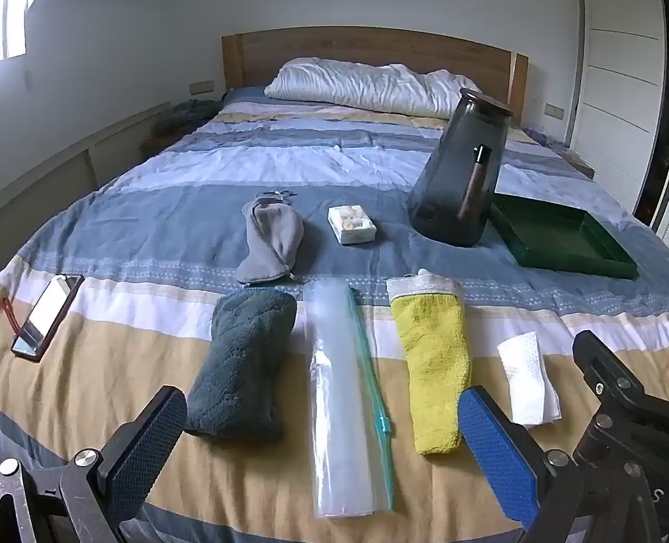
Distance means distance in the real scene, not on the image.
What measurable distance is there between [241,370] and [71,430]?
0.203m

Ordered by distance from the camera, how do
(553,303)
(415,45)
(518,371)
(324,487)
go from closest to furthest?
(324,487) → (518,371) → (553,303) → (415,45)

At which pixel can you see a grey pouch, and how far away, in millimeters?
[271, 238], 430 millimeters

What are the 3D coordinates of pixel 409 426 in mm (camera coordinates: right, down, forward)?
(66, 131, 248)

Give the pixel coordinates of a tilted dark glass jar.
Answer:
[464, 171]

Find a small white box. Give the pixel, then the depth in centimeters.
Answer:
(352,224), 45.7 centimeters

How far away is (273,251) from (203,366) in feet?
0.626

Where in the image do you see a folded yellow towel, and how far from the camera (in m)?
(432, 358), 0.272 m

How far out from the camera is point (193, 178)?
2.276 feet

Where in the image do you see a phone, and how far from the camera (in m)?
(47,317), 0.316 m

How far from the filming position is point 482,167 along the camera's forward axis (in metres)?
0.383

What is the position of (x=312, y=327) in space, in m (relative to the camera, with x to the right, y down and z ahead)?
(-0.023, 0.058, 0.329)

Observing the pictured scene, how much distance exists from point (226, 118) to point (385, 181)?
1048 mm

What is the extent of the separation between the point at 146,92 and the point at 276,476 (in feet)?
6.833

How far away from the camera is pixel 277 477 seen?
0.214m

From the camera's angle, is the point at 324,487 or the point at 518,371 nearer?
the point at 324,487

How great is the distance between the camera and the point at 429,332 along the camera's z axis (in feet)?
0.959

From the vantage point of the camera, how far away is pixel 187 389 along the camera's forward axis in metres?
0.266

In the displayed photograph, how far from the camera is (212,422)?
0.210 metres

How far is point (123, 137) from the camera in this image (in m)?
1.394

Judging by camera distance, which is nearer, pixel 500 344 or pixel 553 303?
pixel 500 344

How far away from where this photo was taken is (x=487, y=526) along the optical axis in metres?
0.177

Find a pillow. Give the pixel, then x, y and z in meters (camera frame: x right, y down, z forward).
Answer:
(360, 85), at (0.124, -0.852, 1.296)
